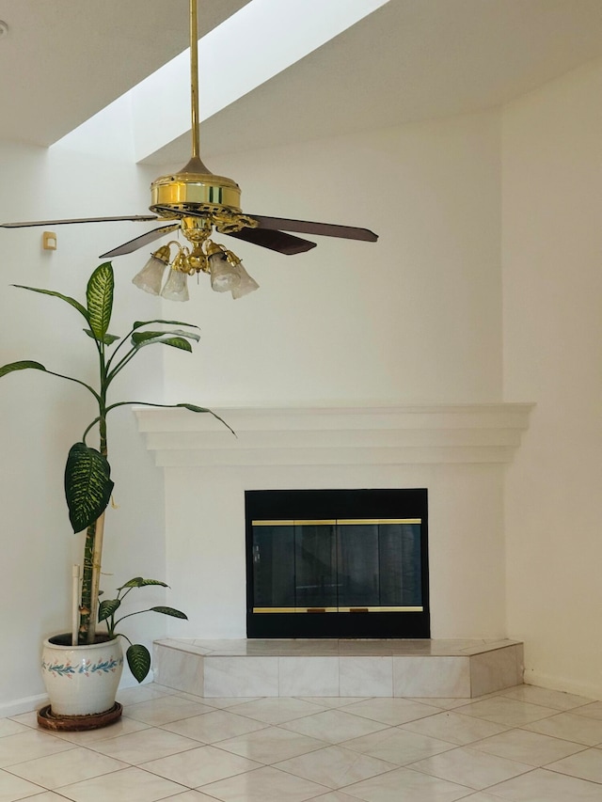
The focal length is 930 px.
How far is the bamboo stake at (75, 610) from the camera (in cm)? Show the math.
Opposite edges: (76, 564), (75, 645)
True size ≈ 34.7 cm
Size in pixels = √((76 - 75)² + (645 - 564)²) = 81 px
Depth = focal length · true size / size in pixels = 930 · 34.7 / 81 = 398.4 cm
